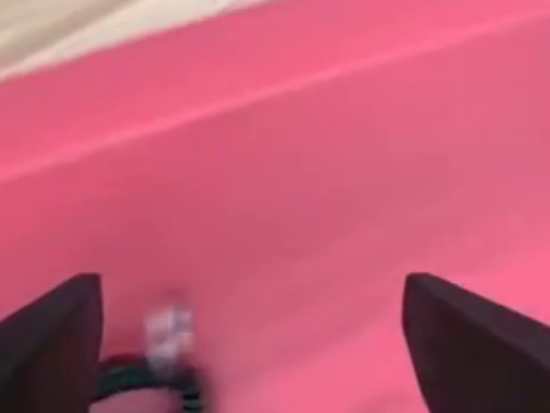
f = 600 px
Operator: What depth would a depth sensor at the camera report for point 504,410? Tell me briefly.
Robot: About 8.2 cm from the camera.
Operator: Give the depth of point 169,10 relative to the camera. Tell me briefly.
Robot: The camera is 16.4 cm from point 169,10.
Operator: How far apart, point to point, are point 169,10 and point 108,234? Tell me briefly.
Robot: Roughly 6.5 cm.
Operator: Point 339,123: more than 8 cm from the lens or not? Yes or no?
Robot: yes
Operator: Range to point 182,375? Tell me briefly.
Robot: The depth is 16.6 cm.
